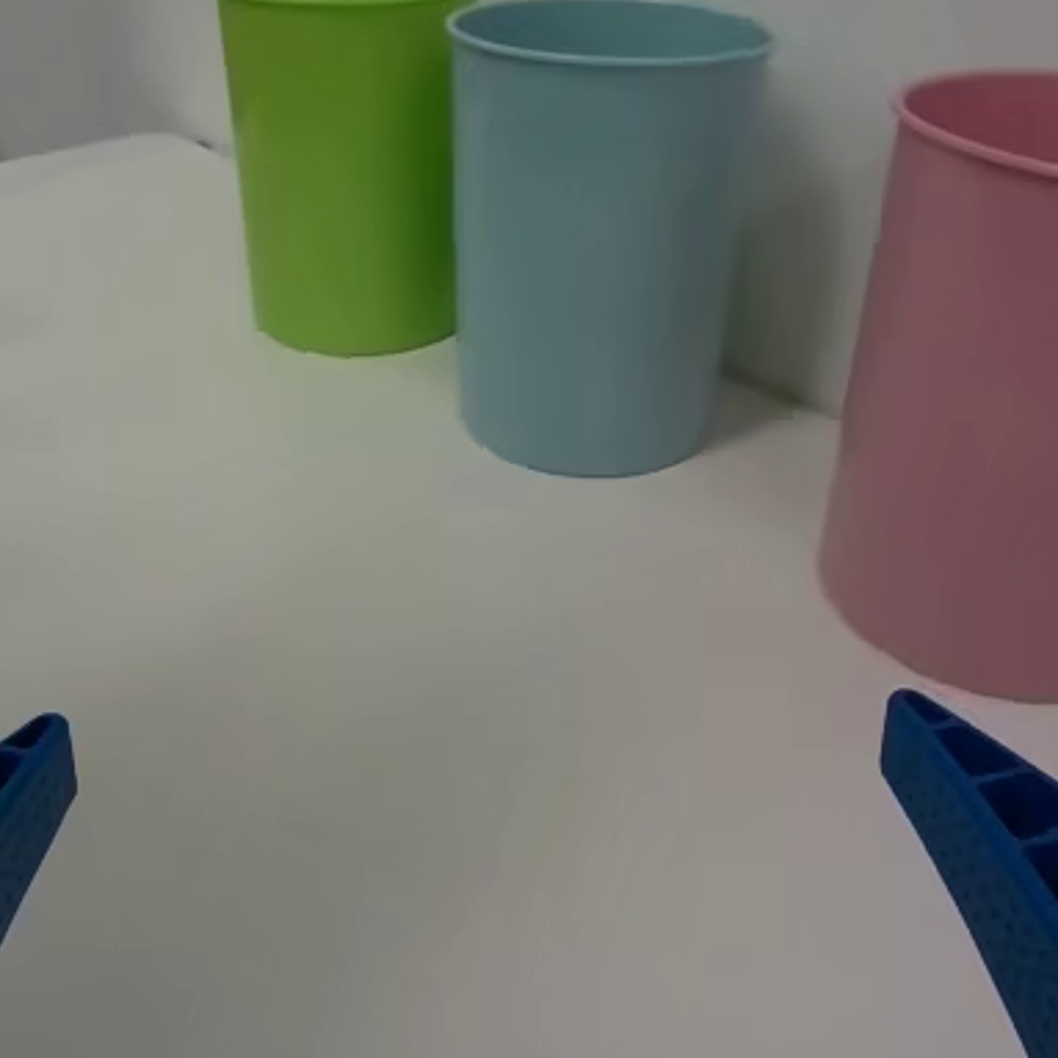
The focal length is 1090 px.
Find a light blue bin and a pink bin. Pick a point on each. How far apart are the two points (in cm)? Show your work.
Light blue bin: at (603, 238), depth ≈ 51.7 cm
Pink bin: at (1009, 393), depth ≈ 38.9 cm
Offset in the image plane ≈ 15.2 cm
Depth offset = 51.7 − 38.9 = 12.8 cm
Distance = √(offset in the image plane² + depth offset²) = √(15.2² + 12.8²) = 19.9 cm
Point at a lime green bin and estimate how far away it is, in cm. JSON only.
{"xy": [346, 158], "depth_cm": 63.7}
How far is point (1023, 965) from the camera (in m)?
0.101
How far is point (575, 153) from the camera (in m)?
0.496
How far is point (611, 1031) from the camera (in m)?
0.324
